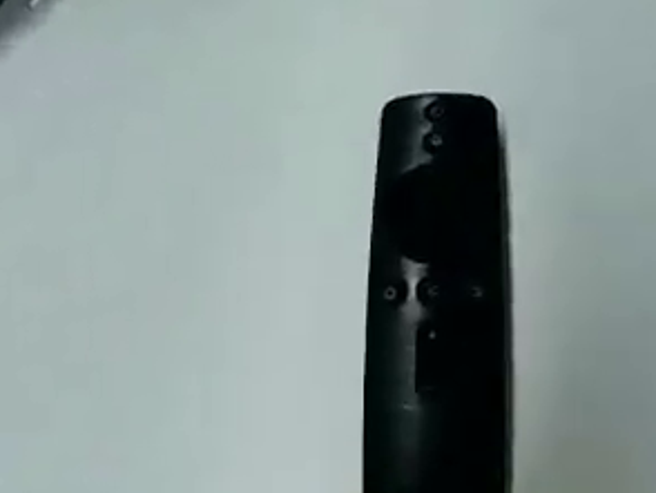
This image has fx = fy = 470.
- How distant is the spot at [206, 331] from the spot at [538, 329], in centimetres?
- 10.6 cm
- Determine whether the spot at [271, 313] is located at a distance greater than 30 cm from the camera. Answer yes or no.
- No
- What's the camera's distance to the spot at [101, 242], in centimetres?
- 18.2 cm
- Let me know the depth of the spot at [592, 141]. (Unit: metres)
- 0.141 m
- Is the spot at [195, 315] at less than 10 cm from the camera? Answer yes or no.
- No
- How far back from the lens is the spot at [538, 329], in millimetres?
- 125 mm
